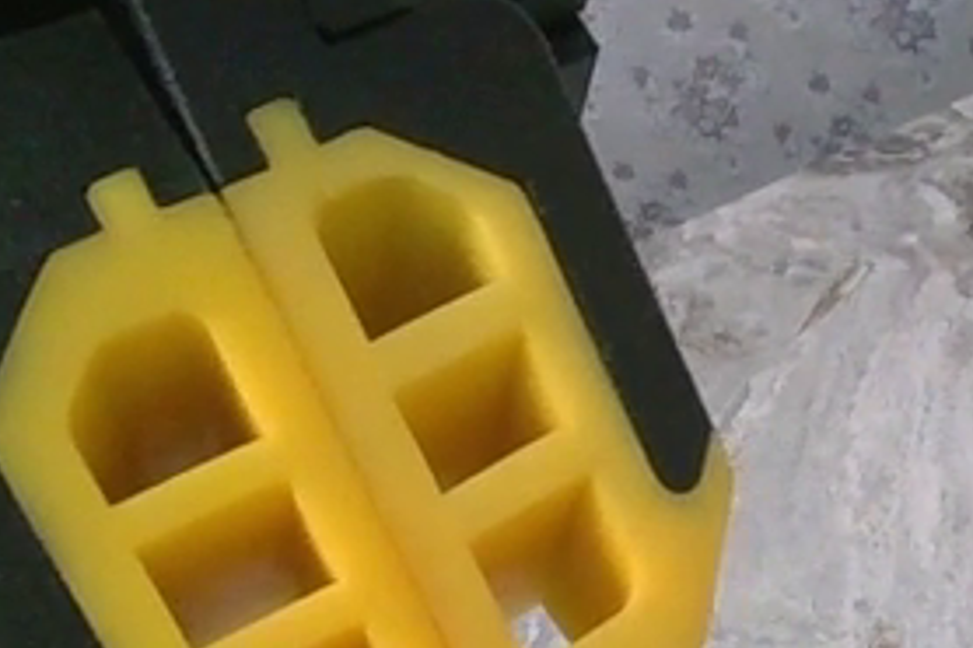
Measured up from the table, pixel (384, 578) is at 11.7in.
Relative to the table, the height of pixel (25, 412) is 12.5in.
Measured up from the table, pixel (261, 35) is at 12.8in.
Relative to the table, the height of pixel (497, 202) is 12.2in.
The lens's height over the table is 13.9in.
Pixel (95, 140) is 12.8in above the table.
